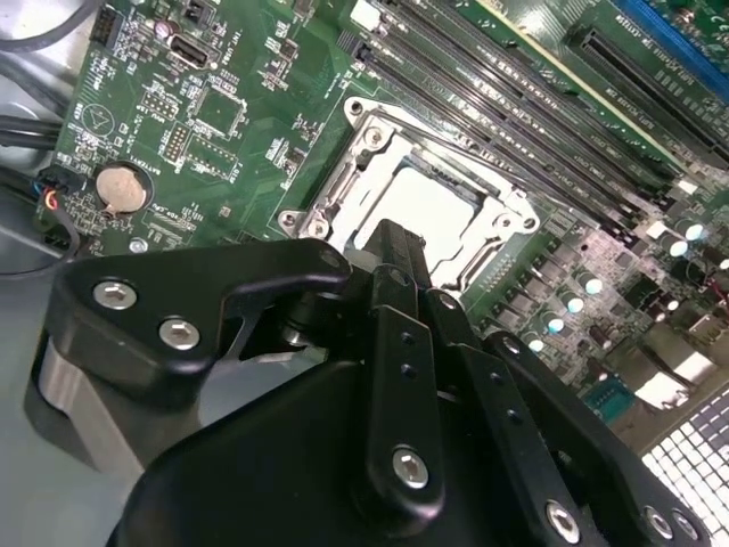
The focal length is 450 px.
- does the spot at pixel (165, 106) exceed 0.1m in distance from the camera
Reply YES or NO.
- YES.
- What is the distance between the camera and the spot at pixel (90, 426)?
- 7.1cm.
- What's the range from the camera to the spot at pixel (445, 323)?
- 11.8cm.
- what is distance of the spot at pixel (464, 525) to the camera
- 6.7cm.
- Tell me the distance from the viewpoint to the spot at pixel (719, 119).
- 19.2cm.
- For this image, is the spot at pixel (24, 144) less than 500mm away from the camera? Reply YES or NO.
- YES.
